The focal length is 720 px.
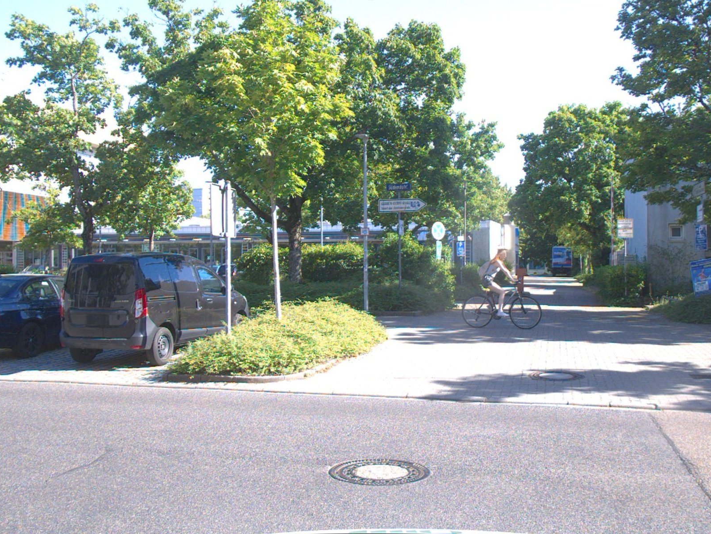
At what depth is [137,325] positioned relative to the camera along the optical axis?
37.6ft

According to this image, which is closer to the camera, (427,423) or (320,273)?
(427,423)

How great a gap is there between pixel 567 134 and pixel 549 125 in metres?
1.57

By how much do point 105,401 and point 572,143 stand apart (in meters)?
43.4

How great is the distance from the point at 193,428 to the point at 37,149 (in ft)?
61.4

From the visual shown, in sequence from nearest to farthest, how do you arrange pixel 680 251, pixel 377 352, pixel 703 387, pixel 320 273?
pixel 703 387 < pixel 377 352 < pixel 320 273 < pixel 680 251

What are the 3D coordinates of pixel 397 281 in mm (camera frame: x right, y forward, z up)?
(1231, 20734, -404)

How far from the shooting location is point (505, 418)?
25.1 feet

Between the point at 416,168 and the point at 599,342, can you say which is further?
the point at 416,168

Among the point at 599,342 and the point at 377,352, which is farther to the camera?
the point at 599,342

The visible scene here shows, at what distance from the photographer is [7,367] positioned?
12153 mm

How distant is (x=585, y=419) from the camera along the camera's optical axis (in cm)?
772

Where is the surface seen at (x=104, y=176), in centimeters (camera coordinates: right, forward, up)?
(-797, 2291, 273)

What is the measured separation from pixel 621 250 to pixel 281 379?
3124 cm

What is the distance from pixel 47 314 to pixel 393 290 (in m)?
9.08

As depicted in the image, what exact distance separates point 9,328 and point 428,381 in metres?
7.51

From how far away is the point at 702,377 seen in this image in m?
10.0

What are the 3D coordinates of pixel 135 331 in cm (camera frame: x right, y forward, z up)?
(-351, 1152, -98)

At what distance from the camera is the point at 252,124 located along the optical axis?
39.0ft

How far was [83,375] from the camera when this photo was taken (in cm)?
1125

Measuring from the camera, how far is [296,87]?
1081 centimetres

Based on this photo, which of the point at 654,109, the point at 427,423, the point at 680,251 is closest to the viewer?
the point at 427,423

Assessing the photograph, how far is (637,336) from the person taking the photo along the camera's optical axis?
14.3 metres
